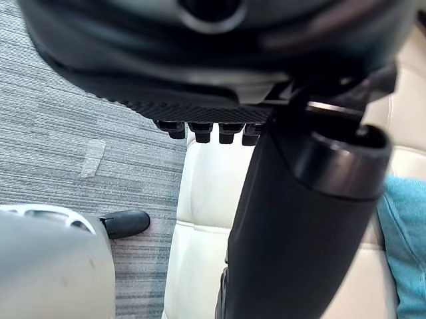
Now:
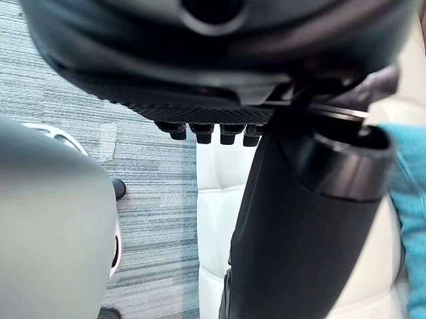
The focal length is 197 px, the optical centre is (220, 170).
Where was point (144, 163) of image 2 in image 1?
[127, 183]
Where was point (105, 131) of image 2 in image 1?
[93, 147]
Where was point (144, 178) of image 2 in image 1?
[124, 199]
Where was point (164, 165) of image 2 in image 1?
[149, 187]
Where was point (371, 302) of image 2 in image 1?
out of view
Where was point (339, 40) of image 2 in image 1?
on the gripper
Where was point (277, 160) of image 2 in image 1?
on the gripper
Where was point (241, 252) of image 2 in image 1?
on the gripper
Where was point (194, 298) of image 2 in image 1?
out of view
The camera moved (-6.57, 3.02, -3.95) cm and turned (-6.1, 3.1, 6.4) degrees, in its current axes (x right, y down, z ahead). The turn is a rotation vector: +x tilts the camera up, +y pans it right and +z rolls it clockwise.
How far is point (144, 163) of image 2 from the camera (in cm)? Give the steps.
In image 1: (127, 183)
Lens distortion: small
Corrected for the turn = (127, 183) rotated by (6.1, -3.1, -6.4) degrees = (115, 173)
Disparity in x = 115 - 144 = -29 px
Pixels from centre = 115 - 220 = -105 px
Depth = (focal length * move right - pixels from centre * move ahead) / disparity = (197 * (-6.57) - (-105) * (-3.95)) / (-29) = (-1294.29 - 414.75) / (-29) = -1709.04 / (-29) = 58.9 cm
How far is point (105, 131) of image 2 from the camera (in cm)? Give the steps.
In image 1: (93, 147)
Lens distortion: small
Corrected for the turn = (93, 147) rotated by (6.1, -3.1, -6.4) degrees = (72, 140)
Disparity in x = 72 - 105 = -33 px
Pixels from centre = 72 - 220 = -148 px
Depth = (focal length * move right - pixels from centre * move ahead) / disparity = (197 * (-6.57) - (-148) * (-3.95)) / (-33) = (-1294.29 - 584.6) / (-33) = -1878.89 / (-33) = 56.9 cm
